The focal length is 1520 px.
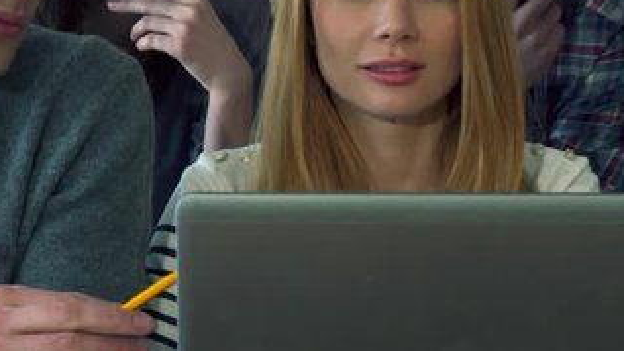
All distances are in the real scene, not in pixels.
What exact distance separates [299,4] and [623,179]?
2.41 feet

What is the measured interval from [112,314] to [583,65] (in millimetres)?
1204

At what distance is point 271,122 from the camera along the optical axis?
1594mm

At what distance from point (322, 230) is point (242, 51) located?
4.45ft

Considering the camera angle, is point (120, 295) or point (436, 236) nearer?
point (436, 236)

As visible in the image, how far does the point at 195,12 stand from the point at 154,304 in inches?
26.0

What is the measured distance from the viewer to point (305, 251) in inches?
35.6

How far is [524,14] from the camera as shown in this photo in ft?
6.93

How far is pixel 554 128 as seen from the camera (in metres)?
2.14

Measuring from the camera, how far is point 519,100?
1.58 meters

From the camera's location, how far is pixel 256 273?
907 mm

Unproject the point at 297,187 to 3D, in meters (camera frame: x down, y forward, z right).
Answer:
(0.01, 1.56, -0.01)

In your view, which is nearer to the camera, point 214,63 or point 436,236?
point 436,236

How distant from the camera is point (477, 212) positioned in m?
0.90

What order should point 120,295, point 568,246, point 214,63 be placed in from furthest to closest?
point 214,63, point 120,295, point 568,246

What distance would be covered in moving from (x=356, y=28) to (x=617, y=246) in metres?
0.69

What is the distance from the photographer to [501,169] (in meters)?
1.56

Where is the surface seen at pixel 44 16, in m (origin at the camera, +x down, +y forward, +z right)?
(-0.22, 2.09, -0.37)

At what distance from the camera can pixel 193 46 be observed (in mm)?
2053

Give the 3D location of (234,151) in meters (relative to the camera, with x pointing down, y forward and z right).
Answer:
(-0.03, 1.64, -0.08)

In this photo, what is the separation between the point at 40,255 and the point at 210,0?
911 mm

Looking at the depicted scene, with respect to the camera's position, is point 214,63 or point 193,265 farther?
point 214,63

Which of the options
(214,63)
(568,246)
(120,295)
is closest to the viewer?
(568,246)
